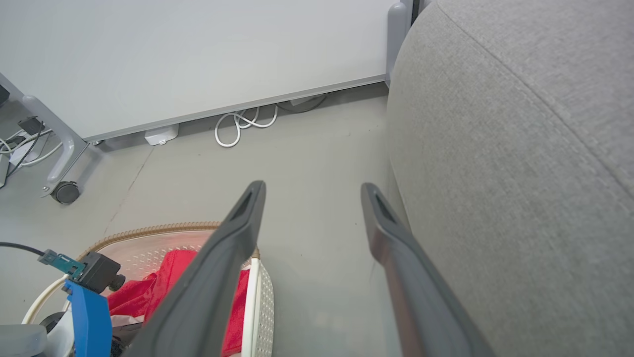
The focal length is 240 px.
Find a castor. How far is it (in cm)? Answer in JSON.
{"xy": [65, 193], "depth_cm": 63.9}
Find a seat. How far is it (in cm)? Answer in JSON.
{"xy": [520, 149], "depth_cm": 13.6}
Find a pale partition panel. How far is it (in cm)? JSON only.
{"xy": [198, 59], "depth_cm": 57.1}
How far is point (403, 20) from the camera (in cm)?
53.6
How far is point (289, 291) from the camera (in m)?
0.42
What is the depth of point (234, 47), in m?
0.56
